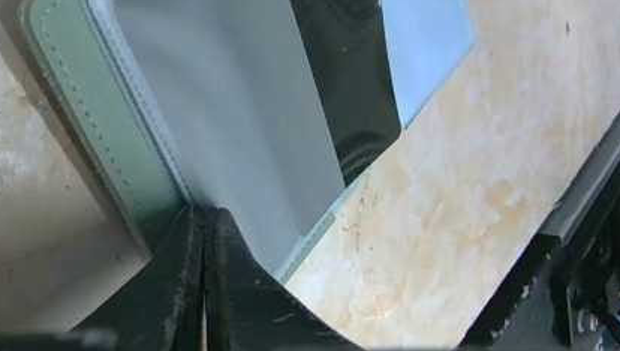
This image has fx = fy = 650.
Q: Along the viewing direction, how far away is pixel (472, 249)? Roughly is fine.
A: Looks like 29 centimeters.
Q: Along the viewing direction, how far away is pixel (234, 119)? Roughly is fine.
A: Looks like 15 centimeters.
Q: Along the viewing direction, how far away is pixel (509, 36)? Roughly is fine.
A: Looks like 30 centimeters.
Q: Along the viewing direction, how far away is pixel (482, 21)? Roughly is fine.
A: Looks like 27 centimeters.
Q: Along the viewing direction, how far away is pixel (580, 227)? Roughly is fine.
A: Looks like 40 centimeters.
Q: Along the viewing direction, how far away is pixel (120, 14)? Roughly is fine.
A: Looks like 12 centimeters.
